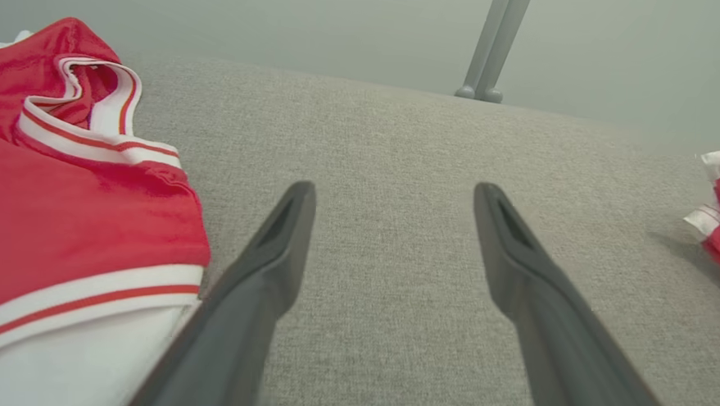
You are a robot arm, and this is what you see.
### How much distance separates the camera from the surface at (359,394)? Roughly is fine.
16 centimetres

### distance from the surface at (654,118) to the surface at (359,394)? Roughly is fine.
94 centimetres

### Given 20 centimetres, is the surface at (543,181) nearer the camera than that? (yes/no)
No

